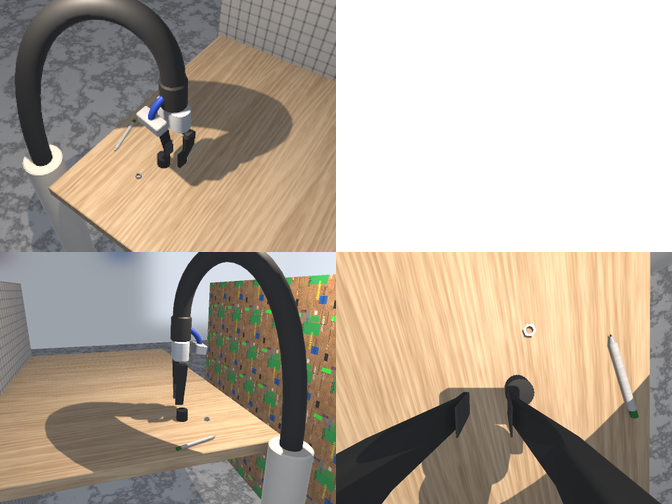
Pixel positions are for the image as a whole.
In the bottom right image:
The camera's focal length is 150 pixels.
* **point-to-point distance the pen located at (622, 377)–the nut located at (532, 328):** 4.9 inches.
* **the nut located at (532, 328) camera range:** 6.6 inches.
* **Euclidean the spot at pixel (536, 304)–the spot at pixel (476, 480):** 9.5 inches.
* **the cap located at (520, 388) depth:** 6.1 inches.
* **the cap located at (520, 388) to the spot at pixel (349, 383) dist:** 8.1 inches.
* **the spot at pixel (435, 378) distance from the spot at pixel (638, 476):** 12.1 inches.
